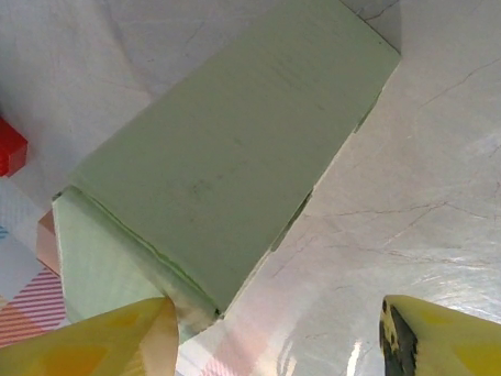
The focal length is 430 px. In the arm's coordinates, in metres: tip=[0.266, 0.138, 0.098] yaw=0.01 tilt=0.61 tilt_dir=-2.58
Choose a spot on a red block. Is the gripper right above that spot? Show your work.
Red block: pixel (4, 147)
Where the gripper would land: (411, 97)
Error right in the picture ≈ -0.316 m
Error up in the picture ≈ -0.155 m
Picture right, in the arm's axes = (cos(yaw), sin(yaw)) = (cos(0.01), sin(0.01)) = (1.000, 0.010)
Picture up, in the arm's axes = (-sin(yaw), cos(yaw)) = (-0.010, 1.000)
Move = error right * picture right + error up * picture up = -0.316 * (1.000, 0.010) + (-0.155) * (-0.010, 1.000) = (-0.314, -0.158) m
Goal = tip + move = (0.266, 0.138) + (-0.314, -0.158) = (-0.048, -0.020) m
Length of the move = sqrt((-0.314)^2 + (-0.158)^2) = 0.352 m
Lined up (within 0.02 m)? 0.352 >= 0.02, so no
